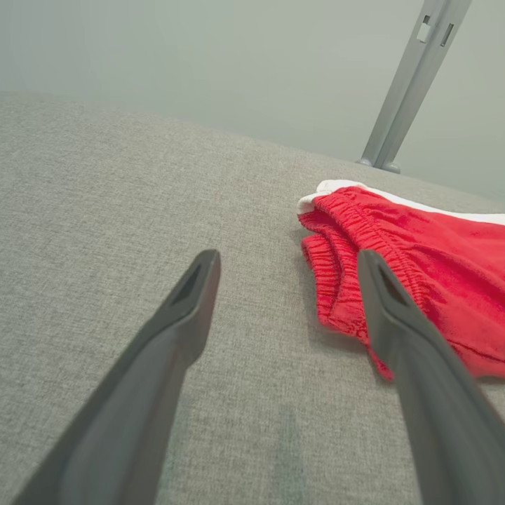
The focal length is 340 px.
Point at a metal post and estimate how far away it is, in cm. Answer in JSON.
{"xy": [429, 30], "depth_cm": 55.0}
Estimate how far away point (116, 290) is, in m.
0.181
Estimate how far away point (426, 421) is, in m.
0.063
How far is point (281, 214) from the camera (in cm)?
25.9
